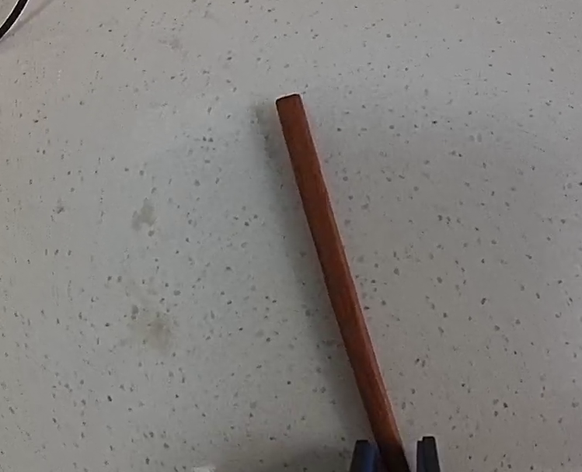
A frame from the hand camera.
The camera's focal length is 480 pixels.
does the white speckled countertop at (x=486, y=16) sit closer to the lens than point (x=457, y=381) does
No.
The dark red chopstick at (x=331, y=257) — depth? (Unit: cm) No need to be exact.
13 cm.
What margin of depth does point (x=362, y=15) have over point (x=571, y=199)? (Unit: cm) No need to be exact.
2 cm.
Report the depth value at point (x=241, y=387). (Unit: cm) No need to be exact.
13 cm.
